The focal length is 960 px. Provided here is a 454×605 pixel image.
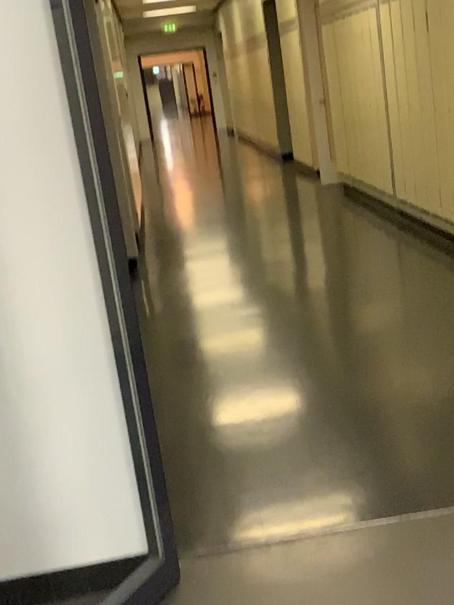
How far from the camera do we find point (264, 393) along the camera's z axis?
4.39 m

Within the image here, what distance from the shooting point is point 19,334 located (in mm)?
2628

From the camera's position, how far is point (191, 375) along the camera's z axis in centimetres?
478

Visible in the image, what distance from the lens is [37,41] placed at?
246 cm

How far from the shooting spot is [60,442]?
8.88 ft

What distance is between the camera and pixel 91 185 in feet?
8.28

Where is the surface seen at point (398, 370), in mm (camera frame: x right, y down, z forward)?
(796, 316, 4397)

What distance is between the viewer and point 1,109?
8.19 feet

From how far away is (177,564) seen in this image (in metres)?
2.88

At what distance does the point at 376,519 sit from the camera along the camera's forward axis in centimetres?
296

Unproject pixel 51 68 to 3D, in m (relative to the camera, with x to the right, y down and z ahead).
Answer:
(-0.44, -0.59, 2.46)

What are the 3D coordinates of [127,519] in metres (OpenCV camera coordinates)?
(-0.28, 0.63, 2.77)
